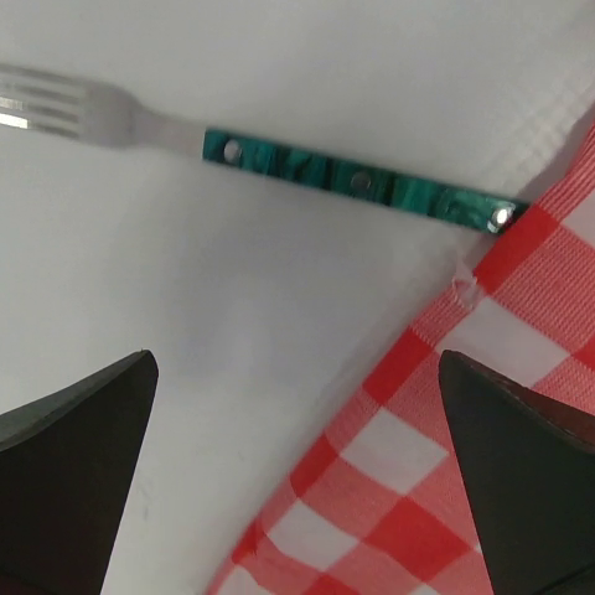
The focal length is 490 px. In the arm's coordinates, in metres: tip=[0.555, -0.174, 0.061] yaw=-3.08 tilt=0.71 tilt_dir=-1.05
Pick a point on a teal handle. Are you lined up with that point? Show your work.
Teal handle: pixel (484, 211)
Spot straight below the gripper: (319, 336)
Offset right in the image ≈ 0.054 m
Offset up in the image ≈ 0.049 m
Image right, in the arm's axes = (cos(yaw), sin(yaw)) = (cos(-3.08), sin(-3.08)) = (-0.998, -0.062)
Image up, in the arm's axes = (-sin(yaw), cos(yaw)) = (0.062, -0.998)
Move = offset right · image right + offset up · image up = 0.054 · (-0.998, -0.062) + 0.049 · (0.062, -0.998) = (-0.051, -0.052) m
Target = tip + move = (0.555, -0.174) + (-0.051, -0.052) = (0.504, -0.226) m
Length of the move = √((-0.051)² + (-0.052)²) = 0.073 m
Lined up (within 0.02 m)? 0.073 ≥ 0.02, so no
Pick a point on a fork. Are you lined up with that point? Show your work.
Fork: pixel (94, 112)
Spot straight below the gripper: (319, 336)
Offset right in the image ≈ -0.088 m
Offset up in the image ≈ 0.084 m
Image right, in the arm's axes = (cos(yaw), sin(yaw)) = (cos(-3.08), sin(-3.08)) = (-0.998, -0.062)
Image up, in the arm's axes = (-sin(yaw), cos(yaw)) = (0.062, -0.998)
Move = offset right · image right + offset up · image up = -0.088 · (-0.998, -0.062) + 0.084 · (0.062, -0.998) = (0.093, -0.078) m
Target = tip + move = (0.555, -0.174) + (0.093, -0.078) = (0.648, -0.252) m
Length of the move = √(0.093² + (-0.078)²) = 0.121 m
Lined up (within 0.02 m)? 0.121 ≥ 0.02, so no
